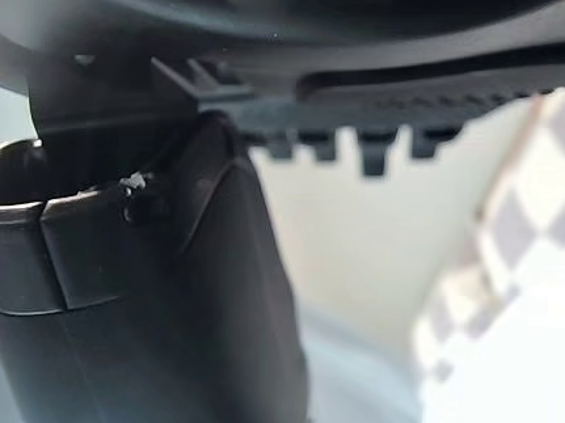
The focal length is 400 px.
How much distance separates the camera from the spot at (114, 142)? Around 60 mm
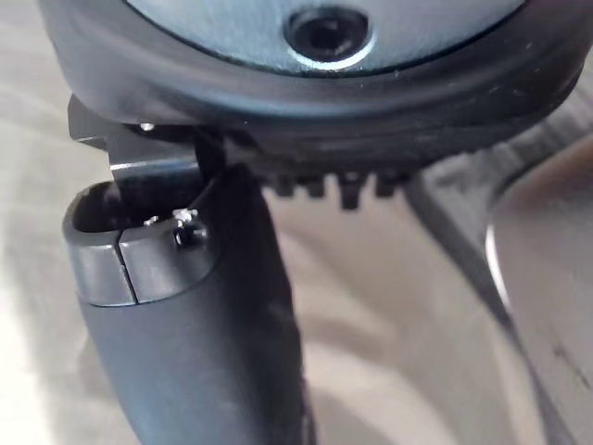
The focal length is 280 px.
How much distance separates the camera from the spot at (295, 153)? Around 69 mm
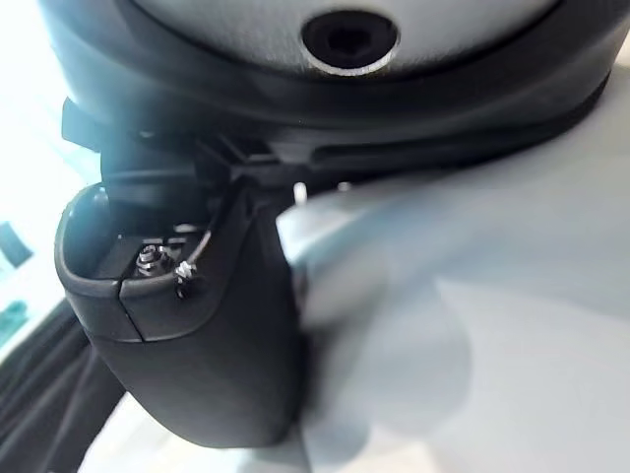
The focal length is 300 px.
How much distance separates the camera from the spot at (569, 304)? Around 63 mm
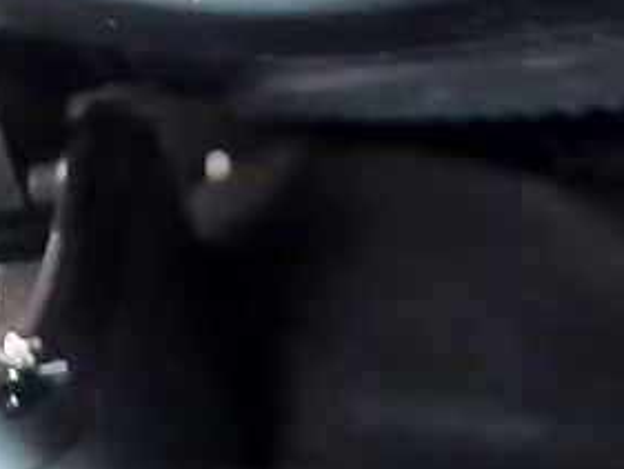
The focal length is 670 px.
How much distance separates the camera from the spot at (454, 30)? Around 63 mm
